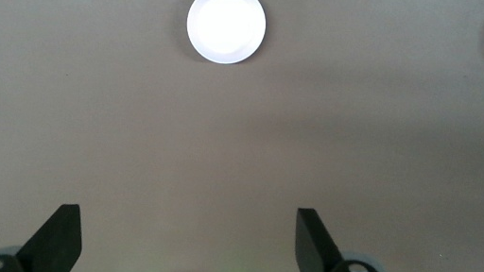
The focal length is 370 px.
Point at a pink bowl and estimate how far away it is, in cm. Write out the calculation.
Location: (227, 24)
Endpoints: (186, 24), (266, 24)
Size in the image = 266 - 186 = 80 px
Actual size ≈ 12.6 cm
Distance from the camera = focal length * actual size / size in the image = 370 * 12.6 / 80 = 58.3 cm
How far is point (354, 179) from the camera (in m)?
0.65
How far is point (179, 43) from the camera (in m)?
0.61
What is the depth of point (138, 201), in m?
0.67
